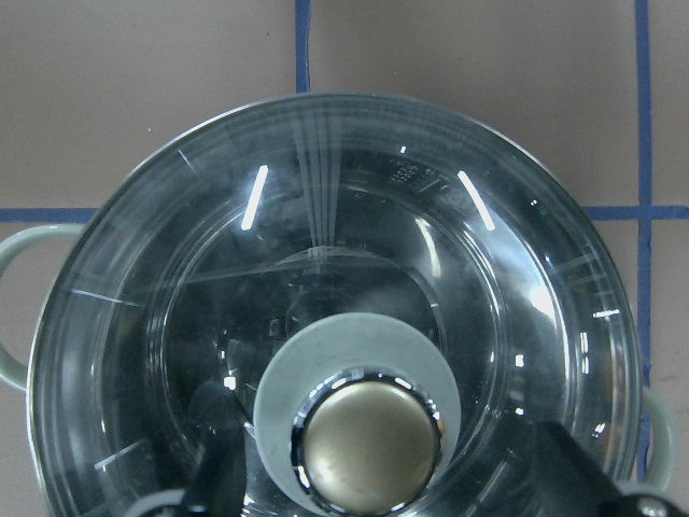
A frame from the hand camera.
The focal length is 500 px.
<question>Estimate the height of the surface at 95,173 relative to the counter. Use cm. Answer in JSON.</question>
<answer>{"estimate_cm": 0.0}</answer>
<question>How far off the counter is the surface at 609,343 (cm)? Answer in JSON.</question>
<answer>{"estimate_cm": 14.3}</answer>
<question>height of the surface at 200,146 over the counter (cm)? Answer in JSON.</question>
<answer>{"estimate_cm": 14.1}</answer>
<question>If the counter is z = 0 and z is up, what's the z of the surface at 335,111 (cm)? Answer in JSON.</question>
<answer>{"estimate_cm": 14.1}</answer>
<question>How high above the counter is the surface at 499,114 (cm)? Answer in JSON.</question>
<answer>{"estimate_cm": 0.0}</answer>
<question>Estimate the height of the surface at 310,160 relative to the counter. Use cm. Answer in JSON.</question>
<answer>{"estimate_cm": 13.2}</answer>
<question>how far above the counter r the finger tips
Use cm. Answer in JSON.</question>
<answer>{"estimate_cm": 17.2}</answer>
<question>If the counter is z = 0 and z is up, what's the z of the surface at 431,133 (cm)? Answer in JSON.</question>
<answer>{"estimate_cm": 14.3}</answer>
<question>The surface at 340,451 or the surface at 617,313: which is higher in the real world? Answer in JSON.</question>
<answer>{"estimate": "surface at 340,451"}</answer>
